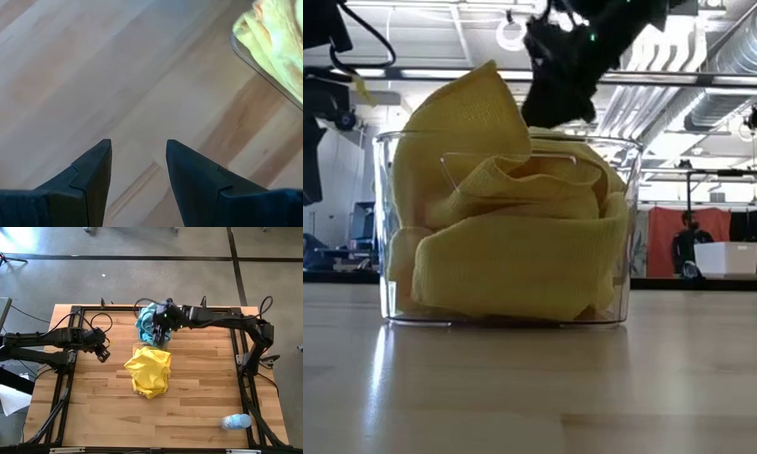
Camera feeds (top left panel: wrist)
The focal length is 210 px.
Query: The yellow basket @ (x=274, y=81) sits on which side of the fingers, left or right? Use a full sentence.
Result: To line up with the yellow basket @ (x=274, y=81), the gripper must shift right.
Query: If I want the jaws centered on the yellow basket @ (x=274, y=81) vertically in the wrist view, how far up or down do I go? Use a full sentence.
Result: Seen from the wrist camera, the yellow basket @ (x=274, y=81) sits off the gripper axis vertically, at 1.4 cm up.
Query: Is the yellow basket @ (x=274, y=81) beyond where the jaws end up after a 20 cm advance along their pointing direction? (yes/no)
Result: no
